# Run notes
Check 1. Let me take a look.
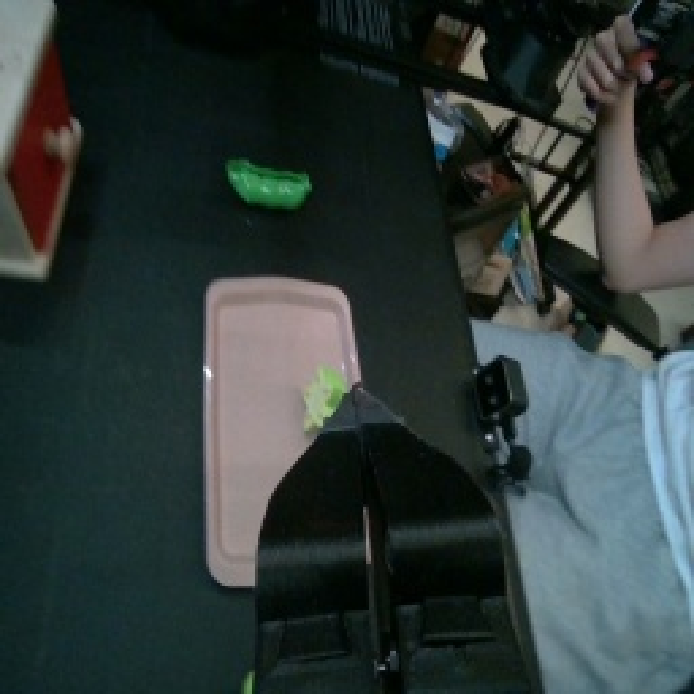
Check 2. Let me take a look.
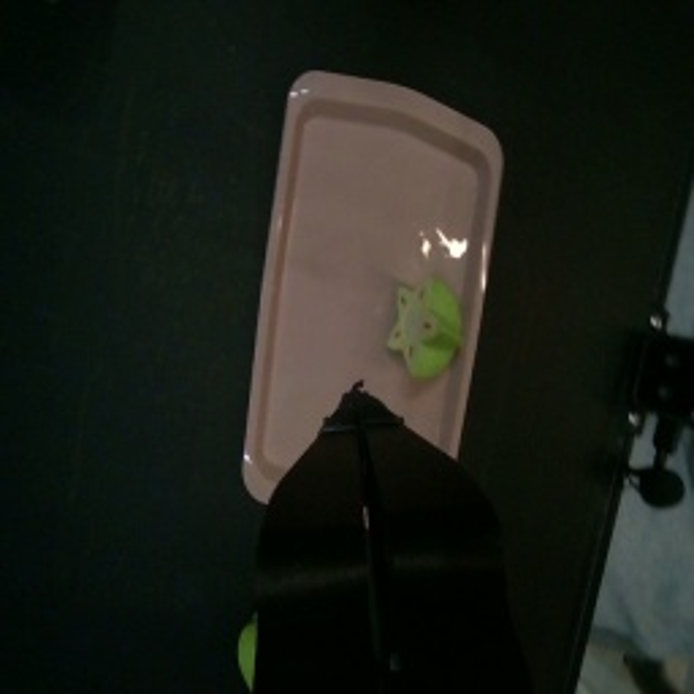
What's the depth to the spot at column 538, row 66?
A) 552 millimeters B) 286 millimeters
B
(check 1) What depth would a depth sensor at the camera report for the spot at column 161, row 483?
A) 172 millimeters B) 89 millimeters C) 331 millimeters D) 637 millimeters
C
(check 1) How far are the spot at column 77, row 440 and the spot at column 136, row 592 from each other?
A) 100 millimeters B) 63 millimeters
A
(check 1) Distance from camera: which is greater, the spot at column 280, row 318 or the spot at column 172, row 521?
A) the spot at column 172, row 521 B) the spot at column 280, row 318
B
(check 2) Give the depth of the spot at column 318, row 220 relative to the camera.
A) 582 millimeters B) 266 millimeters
B
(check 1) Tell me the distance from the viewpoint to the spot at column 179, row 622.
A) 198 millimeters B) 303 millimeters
B
